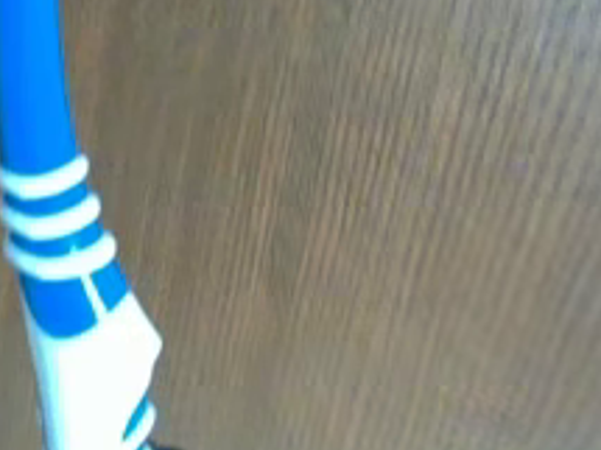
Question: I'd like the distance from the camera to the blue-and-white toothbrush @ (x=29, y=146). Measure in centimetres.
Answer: 7.6 cm

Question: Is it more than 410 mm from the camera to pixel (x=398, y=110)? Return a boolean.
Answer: false

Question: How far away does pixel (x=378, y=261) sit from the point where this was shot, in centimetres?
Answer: 20.0 cm

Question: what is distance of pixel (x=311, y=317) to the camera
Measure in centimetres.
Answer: 20.3 cm

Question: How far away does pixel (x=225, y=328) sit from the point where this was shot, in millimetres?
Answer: 202 mm

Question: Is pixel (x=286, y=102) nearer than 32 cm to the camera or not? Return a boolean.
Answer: true

